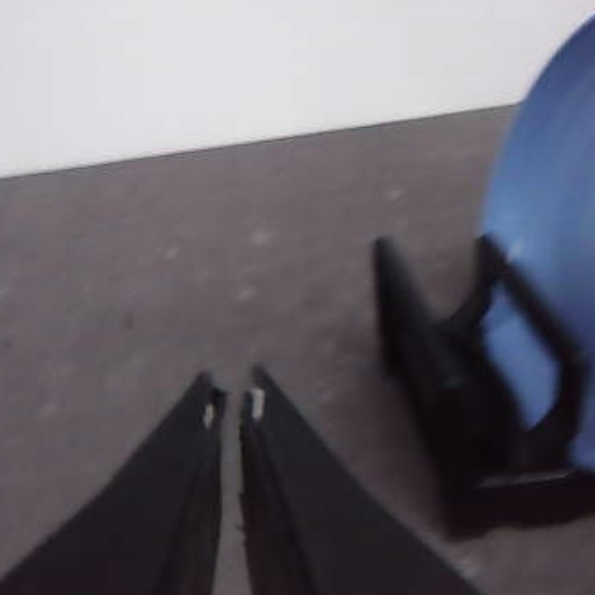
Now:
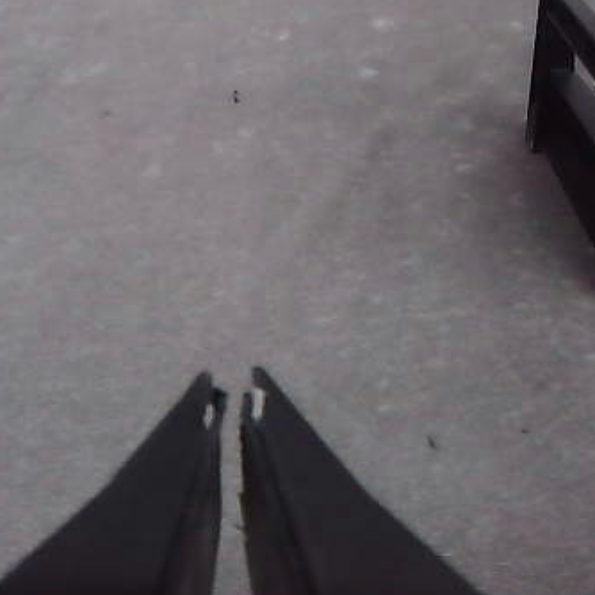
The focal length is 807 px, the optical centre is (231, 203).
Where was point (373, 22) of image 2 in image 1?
[250, 237]
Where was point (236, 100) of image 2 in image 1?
[128, 326]
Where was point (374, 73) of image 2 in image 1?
[252, 294]
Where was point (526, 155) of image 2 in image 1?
[381, 381]
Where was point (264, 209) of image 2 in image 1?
hidden
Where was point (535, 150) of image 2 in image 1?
[388, 375]
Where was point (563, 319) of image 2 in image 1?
hidden
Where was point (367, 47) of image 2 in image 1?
[246, 265]
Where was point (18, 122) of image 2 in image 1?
out of view
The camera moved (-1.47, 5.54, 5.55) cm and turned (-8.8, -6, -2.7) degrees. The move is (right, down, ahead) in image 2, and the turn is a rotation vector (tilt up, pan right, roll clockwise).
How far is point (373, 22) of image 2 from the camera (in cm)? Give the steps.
Match in image 1: (250, 237)
Lens distortion: small
Corrected for the turn = (250, 237) rotated by (8.8, 6, 2.7) degrees = (337, 115)
Disparity in y = 115 − 22 = 93 px
Pixels from centre = 115 − 203 = -88 px
Depth = (focal length × move down − pixels from centre × move ahead) / disparity = (807 × 5.54 − (-88) × 5.55) / 93 = (4470.78 − (-488.4)) / 93 = 4959.18 / 93 = 53.3 cm
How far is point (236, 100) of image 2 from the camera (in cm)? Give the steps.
Match in image 1: (128, 326)
Lens distortion: small
Corrected for the turn = (128, 326) rotated by (8.8, 6, 2.7) degrees = (211, 198)
Disparity in y = 198 − 100 = 98 px
Pixels from centre = 198 − 203 = -5 px
Depth = (focal length × move down − pixels from centre × move ahead) / disparity = (807 × 5.54 − (-5) × 5.55) / 98 = (4470.78 − (-27.75)) / 98 = 4498.53 / 98 = 45.9 cm
